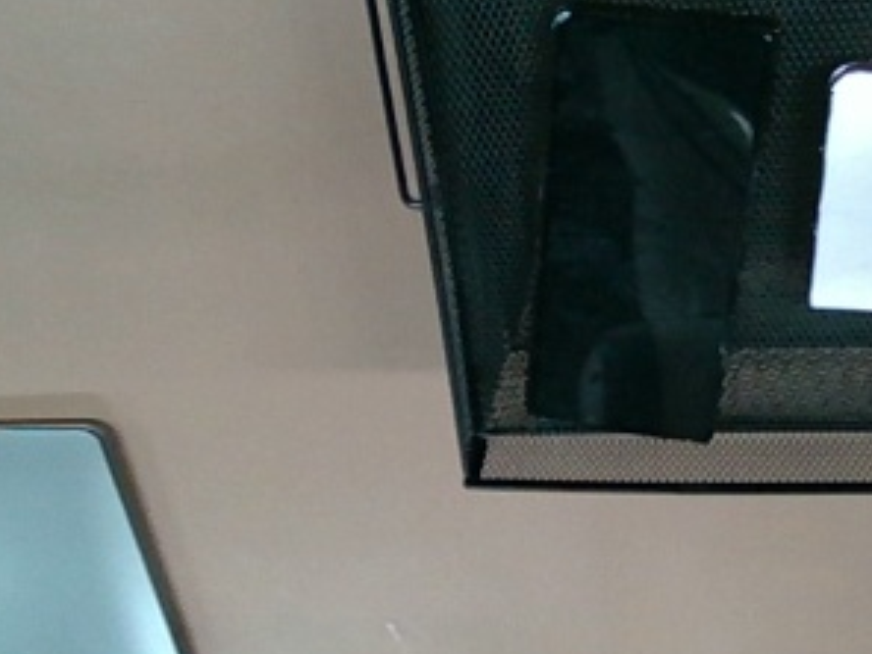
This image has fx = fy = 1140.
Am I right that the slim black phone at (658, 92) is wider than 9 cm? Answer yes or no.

No.

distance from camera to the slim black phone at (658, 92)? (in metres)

Its depth is about 0.365 m.

